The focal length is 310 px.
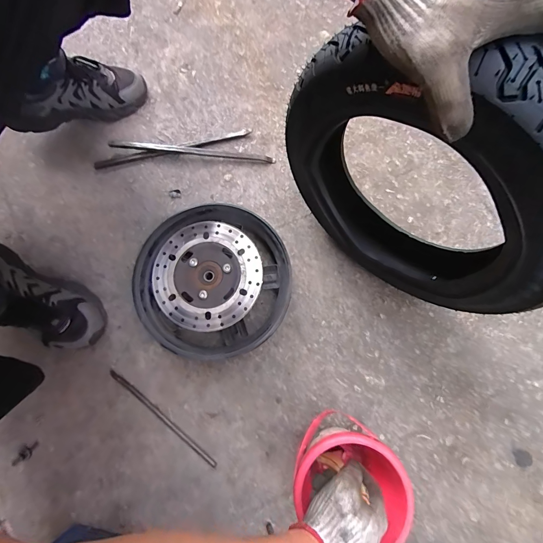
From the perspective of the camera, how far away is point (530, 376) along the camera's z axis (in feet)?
1.789

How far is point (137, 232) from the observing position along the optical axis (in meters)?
0.637

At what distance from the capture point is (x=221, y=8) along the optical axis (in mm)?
746

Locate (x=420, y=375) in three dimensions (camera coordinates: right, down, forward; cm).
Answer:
(26.6, 18.6, 55.1)

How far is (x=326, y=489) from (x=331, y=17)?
947mm

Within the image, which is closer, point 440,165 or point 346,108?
point 346,108

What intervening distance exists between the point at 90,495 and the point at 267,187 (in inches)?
25.81

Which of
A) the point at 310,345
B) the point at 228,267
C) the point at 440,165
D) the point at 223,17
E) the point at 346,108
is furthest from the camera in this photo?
the point at 223,17

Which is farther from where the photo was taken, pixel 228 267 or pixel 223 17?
pixel 223 17

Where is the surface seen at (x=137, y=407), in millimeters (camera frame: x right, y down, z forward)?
(-245, 249, 562)

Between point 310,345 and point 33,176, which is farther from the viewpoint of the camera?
point 33,176

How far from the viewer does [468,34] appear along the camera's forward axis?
0.673 feet

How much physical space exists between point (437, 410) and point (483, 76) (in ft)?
1.695

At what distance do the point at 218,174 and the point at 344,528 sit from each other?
608 mm

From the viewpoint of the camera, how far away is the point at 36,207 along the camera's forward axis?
0.659 m

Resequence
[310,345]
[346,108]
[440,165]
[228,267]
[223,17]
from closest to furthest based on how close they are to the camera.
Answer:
1. [346,108]
2. [228,267]
3. [310,345]
4. [440,165]
5. [223,17]

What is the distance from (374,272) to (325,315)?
0.119 metres

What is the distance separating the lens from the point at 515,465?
0.520m

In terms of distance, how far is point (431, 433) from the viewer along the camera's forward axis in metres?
0.535

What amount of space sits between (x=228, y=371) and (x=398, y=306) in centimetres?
34.0

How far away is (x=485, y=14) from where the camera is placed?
200 mm

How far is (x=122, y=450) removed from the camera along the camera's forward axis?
1.809 feet

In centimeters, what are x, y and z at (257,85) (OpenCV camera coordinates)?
(-3.3, -42.1, 69.7)
